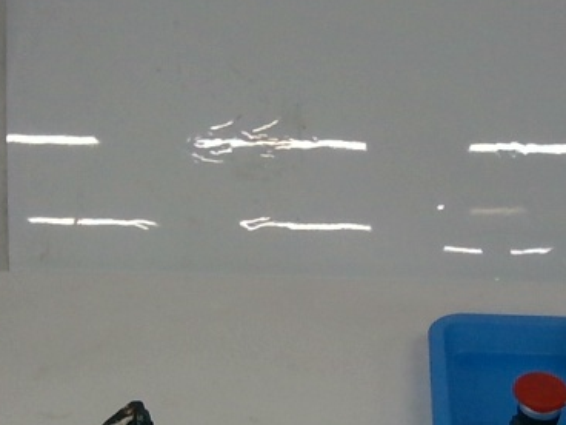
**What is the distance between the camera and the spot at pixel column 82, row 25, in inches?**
30.9 in

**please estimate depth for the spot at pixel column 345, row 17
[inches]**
28.8 in

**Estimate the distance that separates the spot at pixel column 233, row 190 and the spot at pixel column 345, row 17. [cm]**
24.0 cm

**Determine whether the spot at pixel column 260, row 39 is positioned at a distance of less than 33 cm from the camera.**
no

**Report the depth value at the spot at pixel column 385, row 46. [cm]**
72.5 cm

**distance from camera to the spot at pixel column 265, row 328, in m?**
0.642 m

